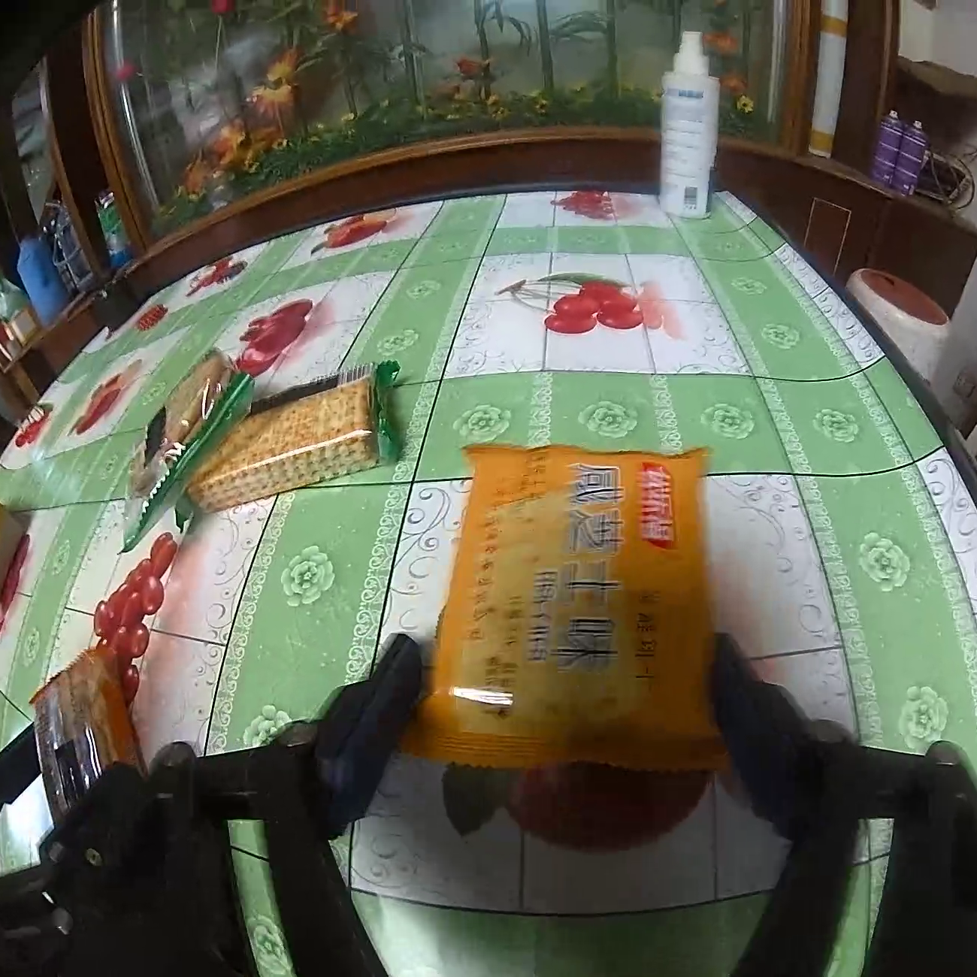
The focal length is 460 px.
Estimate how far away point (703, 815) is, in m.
0.095
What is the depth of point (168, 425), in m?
0.143
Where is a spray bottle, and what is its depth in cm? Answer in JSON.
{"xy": [681, 181], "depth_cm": 29.1}
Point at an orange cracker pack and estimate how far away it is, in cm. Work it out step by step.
Position in the image: (576, 632)
Edge pixels: (446, 605), (709, 609)
Size in the image = sqrt((709 - 446)^2 + (609 - 605)^2) = 263 px
Actual size: about 6.9 cm
Depth = focal length * actual size / size in the image = 460 * 6.9 / 263 = 12.1 cm
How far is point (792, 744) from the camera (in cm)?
6.7
